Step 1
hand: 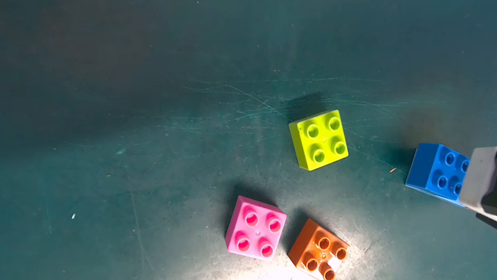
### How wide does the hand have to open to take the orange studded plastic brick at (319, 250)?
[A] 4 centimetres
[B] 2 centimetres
[A] 4 centimetres

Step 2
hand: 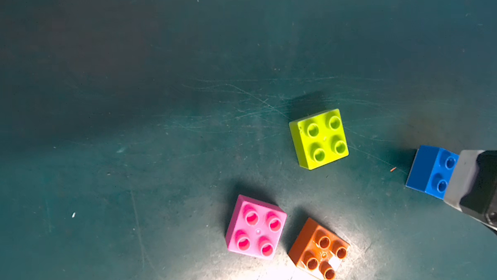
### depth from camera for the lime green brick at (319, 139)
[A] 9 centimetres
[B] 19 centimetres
[B] 19 centimetres

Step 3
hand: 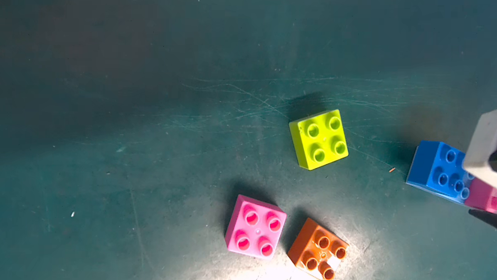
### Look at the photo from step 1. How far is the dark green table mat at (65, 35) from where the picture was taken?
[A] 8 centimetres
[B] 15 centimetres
[B] 15 centimetres

